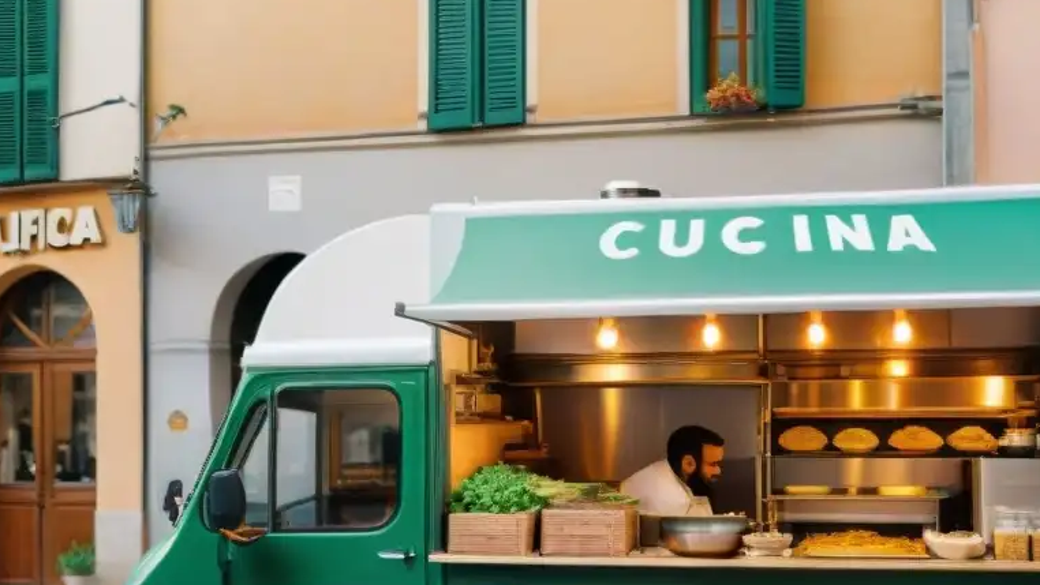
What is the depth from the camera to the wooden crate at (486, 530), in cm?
578.9
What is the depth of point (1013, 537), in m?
5.410
